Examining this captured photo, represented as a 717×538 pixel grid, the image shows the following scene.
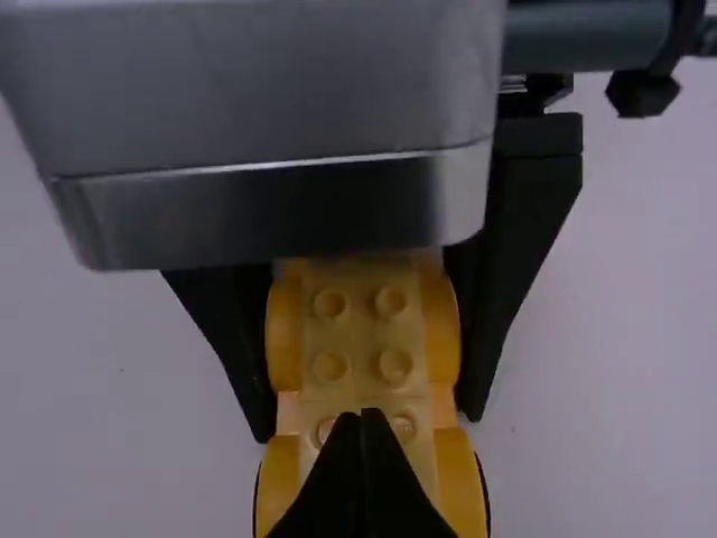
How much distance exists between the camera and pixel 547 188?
8.9cm

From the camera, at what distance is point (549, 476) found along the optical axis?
0.433ft

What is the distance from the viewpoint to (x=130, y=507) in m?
0.131

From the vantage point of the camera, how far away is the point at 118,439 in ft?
0.456

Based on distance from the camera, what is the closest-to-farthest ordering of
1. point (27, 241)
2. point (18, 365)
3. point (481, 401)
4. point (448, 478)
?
point (448, 478), point (481, 401), point (18, 365), point (27, 241)

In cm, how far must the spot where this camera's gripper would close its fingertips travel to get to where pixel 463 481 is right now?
2.8

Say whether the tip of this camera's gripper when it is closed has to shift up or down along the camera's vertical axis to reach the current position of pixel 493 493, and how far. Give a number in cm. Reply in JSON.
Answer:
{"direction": "down", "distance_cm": 3.1}

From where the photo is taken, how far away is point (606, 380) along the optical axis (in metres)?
0.144

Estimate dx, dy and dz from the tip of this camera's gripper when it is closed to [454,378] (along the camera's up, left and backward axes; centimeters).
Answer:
(0.8, -2.4, -2.0)

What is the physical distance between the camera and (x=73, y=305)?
15.9 cm

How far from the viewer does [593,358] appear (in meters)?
0.148

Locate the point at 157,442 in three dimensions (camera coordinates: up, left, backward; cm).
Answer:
(-5.3, 6.4, -13.8)

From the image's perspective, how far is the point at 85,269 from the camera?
0.544 feet

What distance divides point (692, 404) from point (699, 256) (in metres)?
0.057

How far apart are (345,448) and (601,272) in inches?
5.11

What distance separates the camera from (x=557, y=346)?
149 mm

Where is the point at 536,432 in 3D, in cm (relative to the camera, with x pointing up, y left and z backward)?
(-5.0, -5.5, -13.8)

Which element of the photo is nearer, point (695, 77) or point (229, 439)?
point (229, 439)

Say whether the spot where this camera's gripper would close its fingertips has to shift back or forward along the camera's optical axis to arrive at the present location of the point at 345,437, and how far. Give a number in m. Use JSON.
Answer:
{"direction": "back", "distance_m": 0.017}

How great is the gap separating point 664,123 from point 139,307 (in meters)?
0.230

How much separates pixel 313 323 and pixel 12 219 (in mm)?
150

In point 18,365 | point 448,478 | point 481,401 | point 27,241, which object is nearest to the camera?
point 448,478

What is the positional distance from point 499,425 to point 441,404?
38 millimetres

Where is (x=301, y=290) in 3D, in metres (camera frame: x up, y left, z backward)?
(-0.004, 0.014, -0.108)

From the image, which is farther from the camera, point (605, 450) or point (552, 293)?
point (552, 293)

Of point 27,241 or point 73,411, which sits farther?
point 27,241

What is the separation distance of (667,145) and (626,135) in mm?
17
